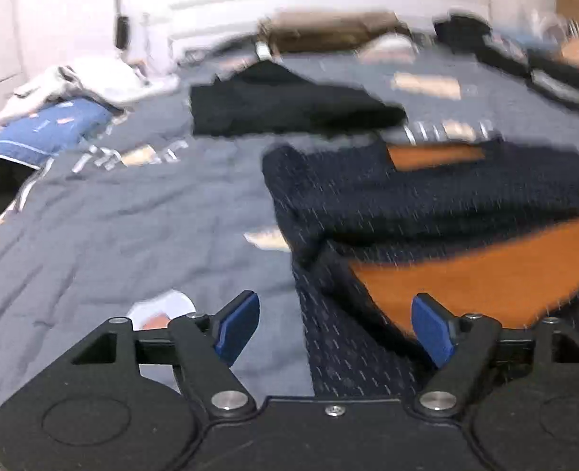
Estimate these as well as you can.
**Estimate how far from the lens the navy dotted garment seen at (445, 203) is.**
Roughly 324 millimetres.

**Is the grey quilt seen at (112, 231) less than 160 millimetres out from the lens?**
No.

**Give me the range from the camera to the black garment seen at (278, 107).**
Maybe 567 millimetres.

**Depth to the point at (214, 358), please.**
The camera is 82 millimetres from the point at (214, 358).

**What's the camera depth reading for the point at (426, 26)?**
I'd say 1517 millimetres.

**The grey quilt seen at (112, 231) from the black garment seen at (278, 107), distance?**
Somewhere around 338 millimetres.

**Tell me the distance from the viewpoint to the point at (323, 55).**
It's 1267 millimetres away.

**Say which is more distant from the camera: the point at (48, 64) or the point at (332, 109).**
That's the point at (48, 64).

